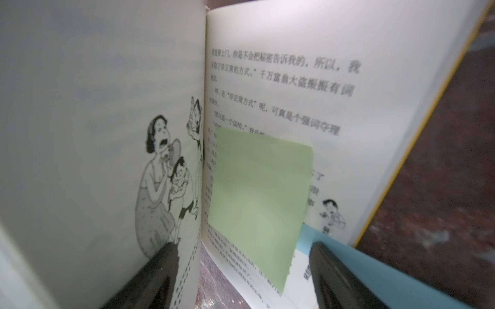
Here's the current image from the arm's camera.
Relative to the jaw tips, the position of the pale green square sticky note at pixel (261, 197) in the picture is higher.
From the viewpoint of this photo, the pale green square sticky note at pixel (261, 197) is 11 cm away.
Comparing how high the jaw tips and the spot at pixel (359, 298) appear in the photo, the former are higher.
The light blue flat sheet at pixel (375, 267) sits 6 cm from the gripper's fingertips.
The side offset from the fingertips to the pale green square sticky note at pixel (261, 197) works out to 1 cm to the right.
